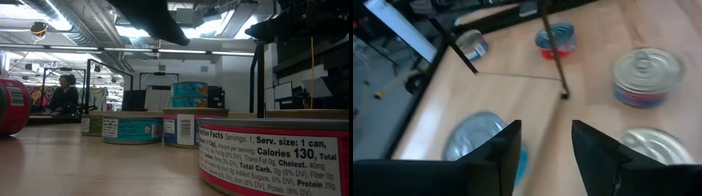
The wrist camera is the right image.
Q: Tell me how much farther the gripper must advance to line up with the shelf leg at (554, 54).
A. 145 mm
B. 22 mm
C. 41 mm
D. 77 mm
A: A.
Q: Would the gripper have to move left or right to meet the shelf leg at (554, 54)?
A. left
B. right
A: B.
